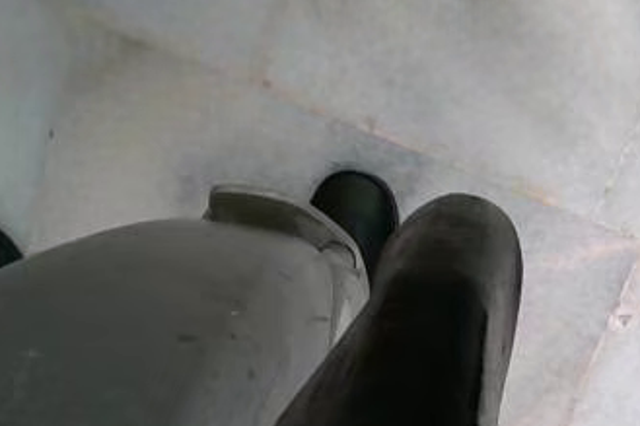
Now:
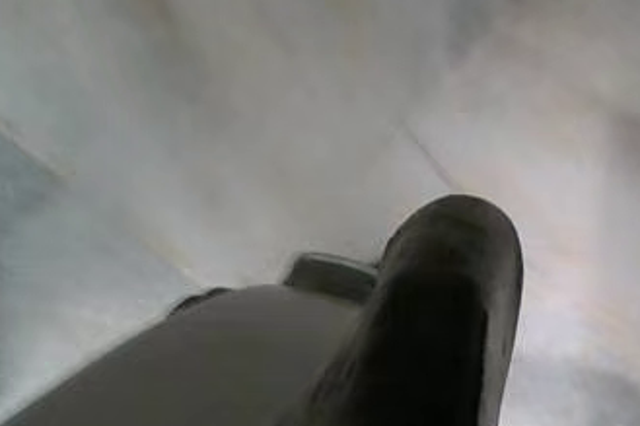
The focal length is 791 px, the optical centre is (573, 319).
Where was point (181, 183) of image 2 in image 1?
[528, 121]
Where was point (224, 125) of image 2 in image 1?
[549, 54]
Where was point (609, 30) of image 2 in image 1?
out of view
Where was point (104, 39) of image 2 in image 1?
[421, 11]
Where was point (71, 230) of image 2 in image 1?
hidden
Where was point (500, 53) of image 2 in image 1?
out of view
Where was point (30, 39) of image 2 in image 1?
[360, 34]
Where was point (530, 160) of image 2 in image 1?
out of view
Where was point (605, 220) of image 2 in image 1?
out of view
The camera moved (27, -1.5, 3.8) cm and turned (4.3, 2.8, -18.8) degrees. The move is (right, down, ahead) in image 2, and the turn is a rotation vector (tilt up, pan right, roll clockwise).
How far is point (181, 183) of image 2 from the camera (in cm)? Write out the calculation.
Same point in image 1: (528, 121)
Lens distortion: small
With the camera's turn undone = (528, 121) rotated by (-4.3, -2.8, 18.8) degrees = (547, 172)
Parallax in x = 547 - 181 = 366 px
Pixels from centre = 547 - 573 = -26 px
Depth = (focal length * move right - pixels from centre * move ahead) / parallax = (791 * 27 - (-26) * 3.8) / 366 = (21357 - (-98.8)) / 366 = 21455.8 / 366 = 58.6 cm
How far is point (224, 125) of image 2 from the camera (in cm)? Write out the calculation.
Same point in image 1: (549, 54)
Lens distortion: small
With the camera's turn undone = (549, 54) rotated by (-4.3, -2.8, 18.8) degrees = (587, 118)
Parallax in x = 587 - 224 = 363 px
Pixels from centre = 587 - 573 = 14 px
Depth = (focal length * move right - pixels from centre * move ahead) / parallax = (791 * 27 - 14 * 3.8) / 363 = (21357 - 53.2) / 363 = 21303.8 / 363 = 58.7 cm
